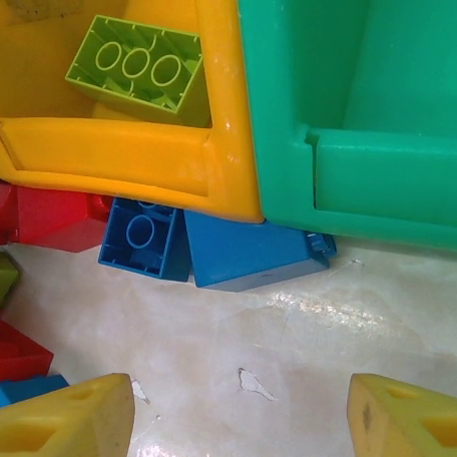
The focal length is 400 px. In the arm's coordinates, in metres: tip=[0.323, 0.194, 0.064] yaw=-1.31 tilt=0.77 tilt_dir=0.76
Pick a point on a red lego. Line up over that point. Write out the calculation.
Red lego: pixel (8, 215)
Where the gripper would land: (303, 371)
Gap right in the image ~ -0.127 m
Gap up in the image ~ 0.066 m
Image right, in the arm's axes = (cos(yaw), sin(yaw)) = (cos(-1.31), sin(-1.31)) = (0.258, -0.966)
Image up, in the arm's axes = (-sin(yaw), cos(yaw)) = (0.966, 0.258)
Move = gap right * image right + gap up * image up = -0.127 * (0.258, -0.966) + 0.066 * (0.966, 0.258) = (0.031, 0.140) m
New position = tip + move = (0.323, 0.194) + (0.031, 0.140) = (0.354, 0.334) m
Length of the move = sqrt(0.031**2 + 0.140**2) = 0.143 m
Already lined up (within 0.02 m)? 0.143 >= 0.02, so no
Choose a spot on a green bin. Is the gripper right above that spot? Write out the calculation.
Green bin: pixel (419, 121)
Where the gripper would land: (303, 371)
Gap right in the image ~ 0.046 m
Gap up in the image ~ 0.082 m
Image right, in the arm's axes = (cos(yaw), sin(yaw)) = (cos(-1.31), sin(-1.31)) = (0.258, -0.966)
Image up, in the arm's axes = (-sin(yaw), cos(yaw)) = (0.966, 0.258)
Move = gap right * image right + gap up * image up = 0.046 * (0.258, -0.966) + 0.082 * (0.966, 0.258) = (0.091, -0.023) m
New position = tip + move = (0.323, 0.194) + (0.091, -0.023) = (0.414, 0.171) m
Length of the move = sqrt(0.091**2 + (-0.023)**2) = 0.094 m
Lined up (within 0.02 m)? 0.094 >= 0.02, so no
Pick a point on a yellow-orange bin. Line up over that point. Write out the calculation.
Yellow-orange bin: pixel (119, 151)
Where the gripper would land: (303, 371)
Gap right in the image ~ -0.045 m
Gap up in the image ~ 0.072 m
Image right, in the arm's axes = (cos(yaw), sin(yaw)) = (cos(-1.31), sin(-1.31)) = (0.258, -0.966)
Image up, in the arm's axes = (-sin(yaw), cos(yaw)) = (0.966, 0.258)
Move = gap right * image right + gap up * image up = -0.045 * (0.258, -0.966) + 0.072 * (0.966, 0.258) = (0.058, 0.062) m
New position = tip + move = (0.323, 0.194) + (0.058, 0.062) = (0.381, 0.256) m
Length of the move = sqrt(0.058**2 + 0.062**2) = 0.085 m
Already lined up (within 0.02 m)? 0.085 >= 0.02, so no
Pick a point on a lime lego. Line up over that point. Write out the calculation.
Lime lego: pixel (134, 68)
Where the gripper would land: (303, 371)
Gap right in the image ~ -0.057 m
Gap up in the image ~ 0.120 m
Image right, in the arm's axes = (cos(yaw), sin(yaw)) = (cos(-1.31), sin(-1.31)) = (0.258, -0.966)
Image up, in the arm's axes = (-sin(yaw), cos(yaw)) = (0.966, 0.258)
Move = gap right * image right + gap up * image up = -0.057 * (0.258, -0.966) + 0.120 * (0.966, 0.258) = (0.101, 0.086) m
New position = tip + move = (0.323, 0.194) + (0.101, 0.086) = (0.424, 0.280) m
Length of the move = sqrt(0.101**2 + 0.086**2) = 0.133 m
Already lined up (within 0.02 m)? 0.133 >= 0.02, so no
